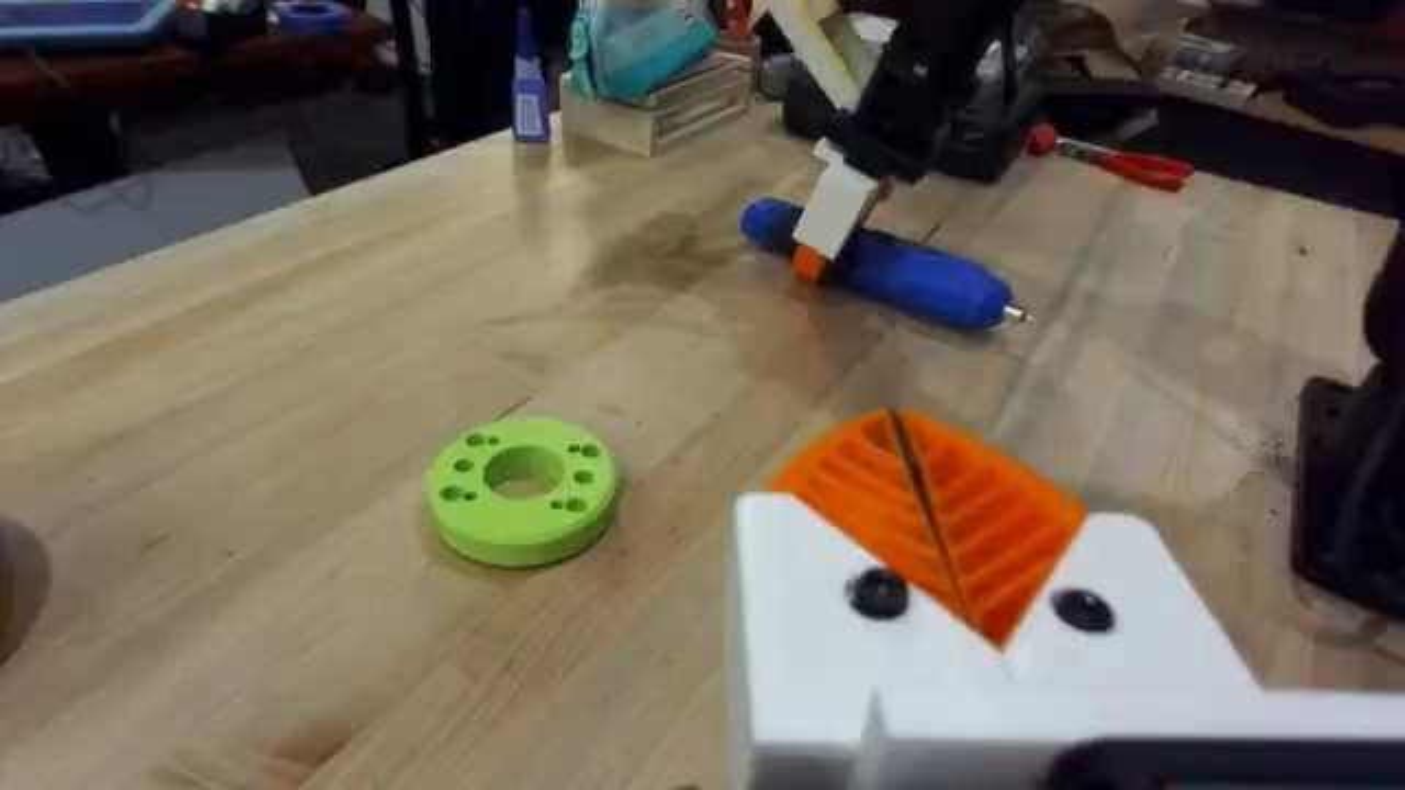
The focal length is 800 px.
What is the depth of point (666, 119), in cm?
77.2
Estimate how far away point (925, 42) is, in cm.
45.6
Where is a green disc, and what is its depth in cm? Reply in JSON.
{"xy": [523, 475], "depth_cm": 40.5}
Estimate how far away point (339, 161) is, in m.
2.669
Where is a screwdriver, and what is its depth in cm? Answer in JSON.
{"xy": [934, 284], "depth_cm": 53.2}
